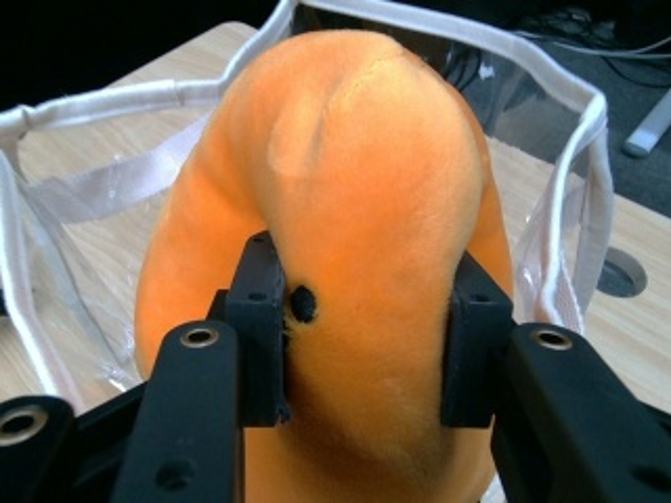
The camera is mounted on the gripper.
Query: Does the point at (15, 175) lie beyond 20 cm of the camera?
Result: Nope
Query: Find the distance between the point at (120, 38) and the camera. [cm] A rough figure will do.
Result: Approx. 104 cm
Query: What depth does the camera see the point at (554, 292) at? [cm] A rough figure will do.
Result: Approx. 11 cm
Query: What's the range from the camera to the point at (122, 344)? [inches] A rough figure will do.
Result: Approx. 12 in
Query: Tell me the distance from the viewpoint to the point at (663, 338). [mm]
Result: Approx. 341 mm
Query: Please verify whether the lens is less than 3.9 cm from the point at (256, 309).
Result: Nope
